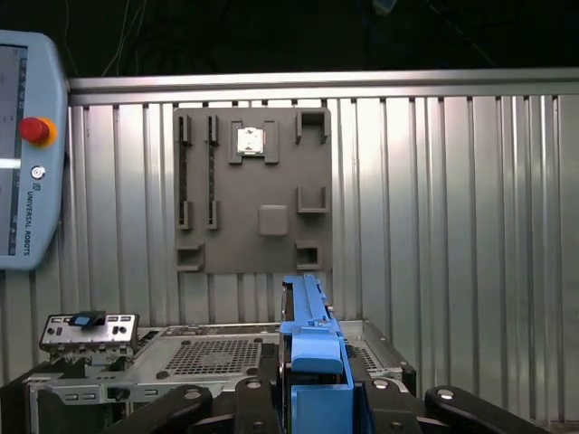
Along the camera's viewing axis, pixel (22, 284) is 47.5 centimeters out.
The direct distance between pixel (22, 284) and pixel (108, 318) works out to 21.6 centimeters.
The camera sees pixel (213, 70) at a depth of 130.9 centimeters.
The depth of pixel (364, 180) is 48.4 centimeters.
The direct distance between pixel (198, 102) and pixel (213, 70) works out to 93.4 centimeters.
